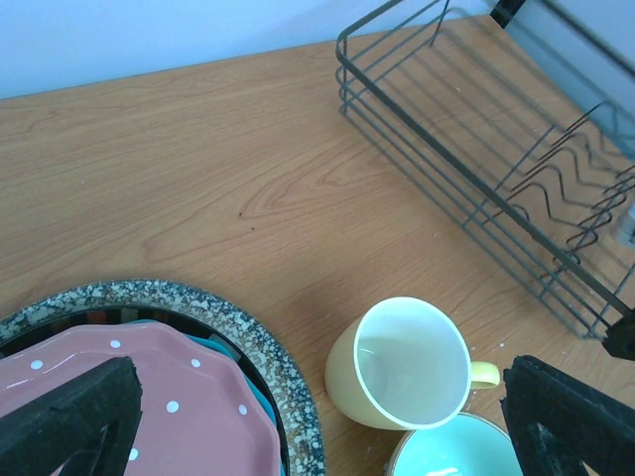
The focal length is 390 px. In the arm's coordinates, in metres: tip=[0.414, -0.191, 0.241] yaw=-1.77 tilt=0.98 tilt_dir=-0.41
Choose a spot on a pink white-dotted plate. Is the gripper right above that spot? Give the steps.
Pink white-dotted plate: pixel (205, 425)
Where the gripper would land: (240, 427)
Gap right in the image: about -0.021 m
Gap up in the image: about 0.001 m
Image right, in the arm's axes = (cos(yaw), sin(yaw)) = (cos(-1.77), sin(-1.77)) = (-0.198, -0.980)
Image up, in the arm's axes = (-sin(yaw), cos(yaw)) = (0.980, -0.198)
Move = gap right * image right + gap up * image up = -0.021 * (-0.198, -0.980) + 0.001 * (0.980, -0.198) = (0.005, 0.020) m
New position = tip + move = (0.414, -0.191) + (0.005, 0.020) = (0.419, -0.171) m
Length of the move = sqrt(0.005^2 + 0.020^2) = 0.021 m
Lined up (within 0.02 m)? 0.021 >= 0.02, so no
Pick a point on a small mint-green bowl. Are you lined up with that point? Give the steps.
Small mint-green bowl: pixel (468, 446)
Where the gripper would land: (240, 427)
Gap right in the image: about 0.171 m
Gap up in the image: about -0.010 m
Image right, in the arm's axes = (cos(yaw), sin(yaw)) = (cos(-1.77), sin(-1.77)) = (-0.198, -0.980)
Image up, in the arm's axes = (-sin(yaw), cos(yaw)) = (0.980, -0.198)
Move = gap right * image right + gap up * image up = 0.171 * (-0.198, -0.980) + (-0.010) * (0.980, -0.198) = (-0.044, -0.166) m
New position = tip + move = (0.414, -0.191) + (-0.044, -0.166) = (0.370, -0.357) m
Length of the move = sqrt((-0.044)^2 + (-0.166)^2) = 0.172 m
Lined up (within 0.02 m)? 0.172 >= 0.02, so no
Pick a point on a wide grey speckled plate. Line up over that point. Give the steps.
Wide grey speckled plate: pixel (196, 302)
Where the gripper would land: (240, 427)
Gap right in the image: about -0.038 m
Gap up in the image: about 0.090 m
Image right, in the arm's axes = (cos(yaw), sin(yaw)) = (cos(-1.77), sin(-1.77)) = (-0.198, -0.980)
Image up, in the arm's axes = (-sin(yaw), cos(yaw)) = (0.980, -0.198)
Move = gap right * image right + gap up * image up = -0.038 * (-0.198, -0.980) + 0.090 * (0.980, -0.198) = (0.096, 0.019) m
New position = tip + move = (0.414, -0.191) + (0.096, 0.019) = (0.510, -0.172) m
Length of the move = sqrt(0.096^2 + 0.019^2) = 0.098 m
Already lined up (within 0.02 m)? 0.098 >= 0.02, so no
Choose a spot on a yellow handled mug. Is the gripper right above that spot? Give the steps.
Yellow handled mug: pixel (402, 372)
Where the gripper would land: (240, 427)
Gap right in the image: about 0.129 m
Gap up in the image: about 0.044 m
Image right, in the arm's axes = (cos(yaw), sin(yaw)) = (cos(-1.77), sin(-1.77)) = (-0.198, -0.980)
Image up, in the arm's axes = (-sin(yaw), cos(yaw)) = (0.980, -0.198)
Move = gap right * image right + gap up * image up = 0.129 * (-0.198, -0.980) + 0.044 * (0.980, -0.198) = (0.018, -0.135) m
New position = tip + move = (0.414, -0.191) + (0.018, -0.135) = (0.432, -0.326) m
Length of the move = sqrt(0.018^2 + (-0.135)^2) = 0.136 m
Lined up (within 0.02 m)? 0.136 >= 0.02, so no
